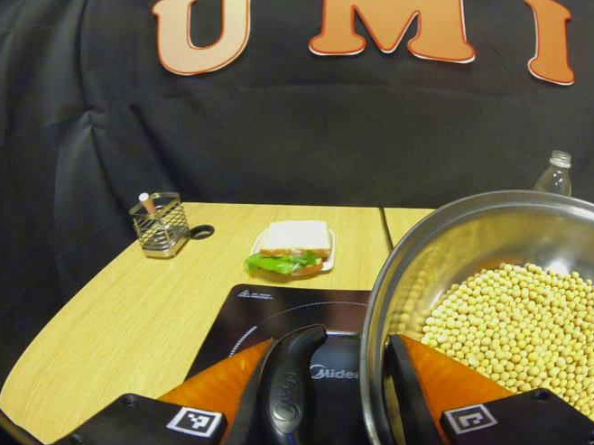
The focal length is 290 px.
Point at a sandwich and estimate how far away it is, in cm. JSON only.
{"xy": [294, 252], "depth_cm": 43.8}
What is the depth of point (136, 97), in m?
0.635
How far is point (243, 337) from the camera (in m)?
0.270
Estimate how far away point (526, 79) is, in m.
0.488
